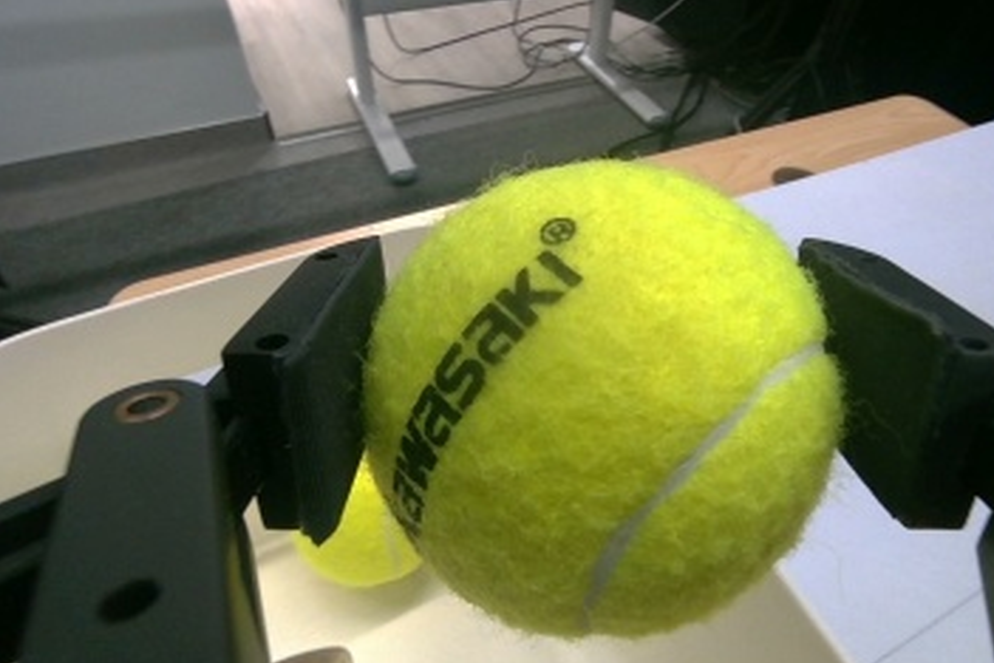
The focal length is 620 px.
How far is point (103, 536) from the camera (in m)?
0.056
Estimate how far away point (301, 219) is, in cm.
147.1
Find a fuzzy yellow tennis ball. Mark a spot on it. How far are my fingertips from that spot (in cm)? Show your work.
Where the fingertips would meet: at (575, 307), depth ~ 10.8 cm
Fuzzy yellow tennis ball: at (601, 389), depth ~ 7.1 cm
Ahead = object depth - fingertip depth = 7.1 - 10.8 = -3.7 cm
Right of the fingertips ~ 0.1 cm
Down from the fingertips ~ 1.1 cm
Straight-line distance = sqrt(ahead**2 + right**2 + down**2) = sqrt((-3.7)**2 + 0.1**2 + 1.1**2) = 3.9 cm
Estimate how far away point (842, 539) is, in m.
0.307
